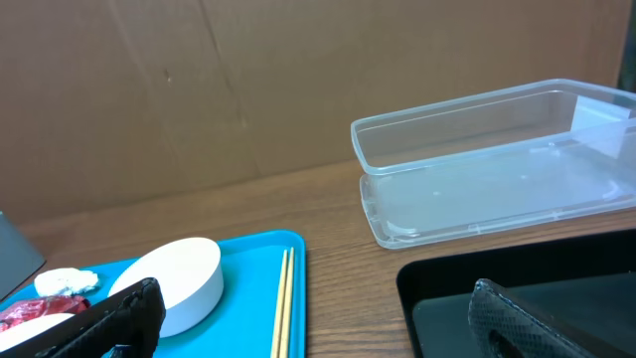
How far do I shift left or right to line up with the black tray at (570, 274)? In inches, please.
Right 9.0in.
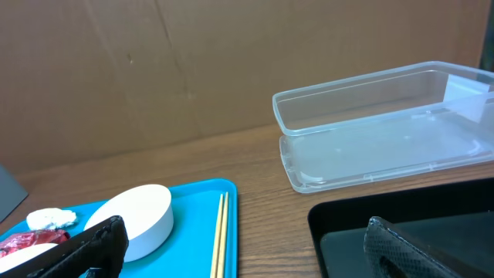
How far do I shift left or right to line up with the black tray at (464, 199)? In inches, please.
Right 9.7in.
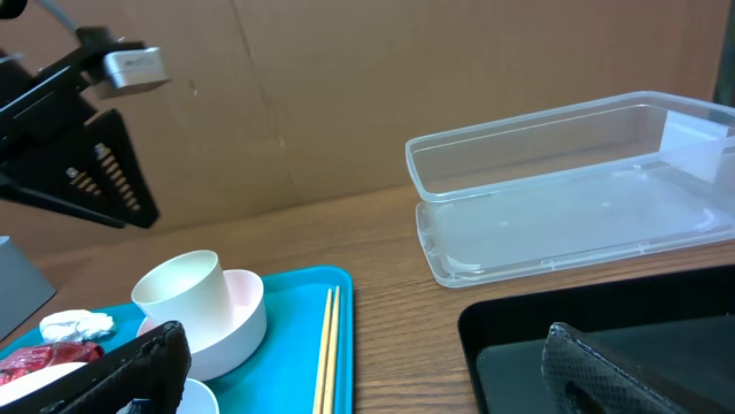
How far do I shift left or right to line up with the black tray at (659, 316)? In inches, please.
Right 9.0in.
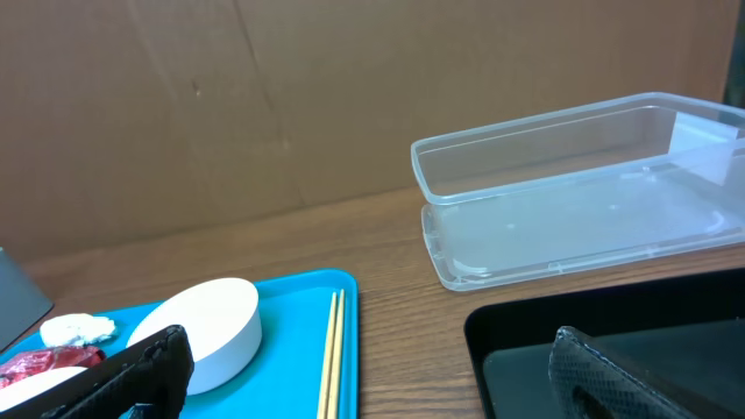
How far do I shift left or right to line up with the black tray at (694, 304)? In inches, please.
Right 9.6in.
